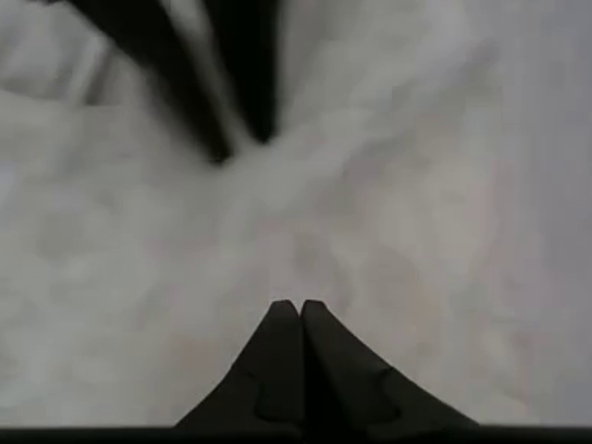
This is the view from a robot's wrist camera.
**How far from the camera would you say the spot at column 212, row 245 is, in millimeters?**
149 millimetres.

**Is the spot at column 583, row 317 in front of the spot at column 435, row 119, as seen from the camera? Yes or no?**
Yes.

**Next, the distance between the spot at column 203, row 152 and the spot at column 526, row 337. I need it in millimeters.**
110 millimetres.

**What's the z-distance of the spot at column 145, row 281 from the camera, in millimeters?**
144 millimetres.

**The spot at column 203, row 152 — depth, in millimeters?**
162 millimetres.

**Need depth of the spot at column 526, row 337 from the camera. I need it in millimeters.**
141 millimetres.

